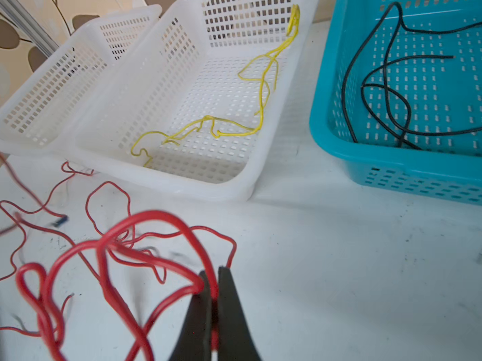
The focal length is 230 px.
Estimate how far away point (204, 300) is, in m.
0.074
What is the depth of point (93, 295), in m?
0.285
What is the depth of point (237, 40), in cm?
43.3
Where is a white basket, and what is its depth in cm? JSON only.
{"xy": [22, 129], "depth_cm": 46.8}
